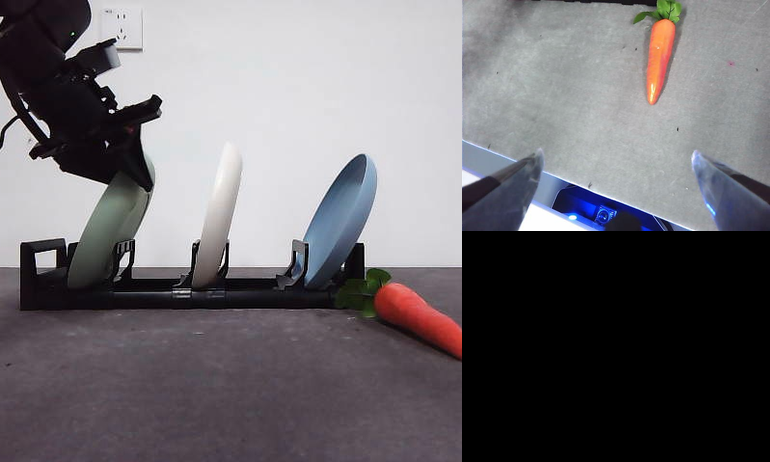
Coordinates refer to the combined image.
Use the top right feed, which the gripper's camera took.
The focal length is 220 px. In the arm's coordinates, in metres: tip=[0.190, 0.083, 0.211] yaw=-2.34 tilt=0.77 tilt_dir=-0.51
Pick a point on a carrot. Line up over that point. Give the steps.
Carrot: at (659, 60)
Spot straight below the gripper: (650, 181)
Error right in the picture ≈ 0.024 m
Error up in the picture ≈ 0.179 m
Picture right, in the arm's axes = (cos(yaw), sin(yaw)) = (cos(-2.34), sin(-2.34)) = (-0.696, -0.718)
Picture up, in the arm's axes = (-sin(yaw), cos(yaw)) = (0.718, -0.696)
Move = error right · picture right + error up · picture up = 0.024 · (-0.696, -0.718) + 0.179 · (0.718, -0.696) = (0.112, -0.142) m
Goal = tip + move = (0.190, 0.083) + (0.112, -0.142) = (0.302, -0.059) m
Distance to move = √(0.112² + (-0.142)²) = 0.181 m
Already lined up (within 0.02 m)? 0.181 ≥ 0.02, so no
